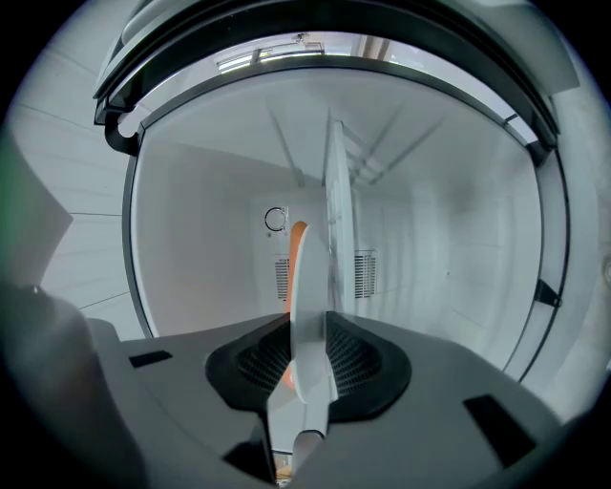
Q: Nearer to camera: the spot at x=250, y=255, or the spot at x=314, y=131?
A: the spot at x=314, y=131
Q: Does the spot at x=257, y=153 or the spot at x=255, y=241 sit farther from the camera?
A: the spot at x=255, y=241
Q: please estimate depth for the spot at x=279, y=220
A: about 26.3 cm
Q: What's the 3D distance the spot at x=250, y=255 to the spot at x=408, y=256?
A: about 31.0 cm
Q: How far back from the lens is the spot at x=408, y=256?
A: about 25.8 cm
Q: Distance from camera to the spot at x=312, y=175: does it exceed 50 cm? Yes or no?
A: no
